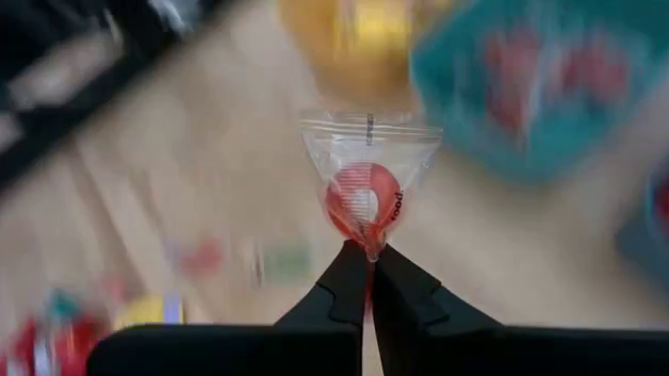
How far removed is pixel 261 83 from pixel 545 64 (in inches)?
11.38

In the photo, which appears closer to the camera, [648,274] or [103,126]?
[648,274]

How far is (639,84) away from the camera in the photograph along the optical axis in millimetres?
278

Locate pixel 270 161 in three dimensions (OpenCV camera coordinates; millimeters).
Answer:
(-67, -28, 359)

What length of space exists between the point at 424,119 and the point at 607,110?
145mm

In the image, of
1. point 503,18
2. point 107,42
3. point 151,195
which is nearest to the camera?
point 503,18

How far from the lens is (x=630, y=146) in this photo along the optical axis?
10.83 inches

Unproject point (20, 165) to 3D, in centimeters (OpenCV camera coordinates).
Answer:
(-40.7, -2.9, 44.1)

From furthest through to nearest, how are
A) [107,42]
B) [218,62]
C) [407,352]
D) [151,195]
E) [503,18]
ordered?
[107,42]
[218,62]
[151,195]
[503,18]
[407,352]

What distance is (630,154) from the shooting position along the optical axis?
0.273m

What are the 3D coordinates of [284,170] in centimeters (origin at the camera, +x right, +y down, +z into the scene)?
(-5.0, -1.7, 35.0)

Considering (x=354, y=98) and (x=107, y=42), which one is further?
(x=107, y=42)

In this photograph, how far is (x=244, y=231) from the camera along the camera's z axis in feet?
1.091

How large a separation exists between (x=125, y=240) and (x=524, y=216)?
38.8 centimetres

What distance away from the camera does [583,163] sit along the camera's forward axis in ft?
0.916

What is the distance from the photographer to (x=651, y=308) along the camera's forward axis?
0.231m

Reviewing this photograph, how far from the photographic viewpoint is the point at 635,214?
255 millimetres

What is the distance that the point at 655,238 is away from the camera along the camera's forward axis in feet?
0.699

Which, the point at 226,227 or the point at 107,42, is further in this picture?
the point at 107,42

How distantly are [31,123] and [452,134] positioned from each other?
52.1 cm

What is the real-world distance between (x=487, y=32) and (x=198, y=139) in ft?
1.052

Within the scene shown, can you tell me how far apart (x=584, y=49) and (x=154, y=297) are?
0.450m

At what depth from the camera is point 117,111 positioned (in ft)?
1.481
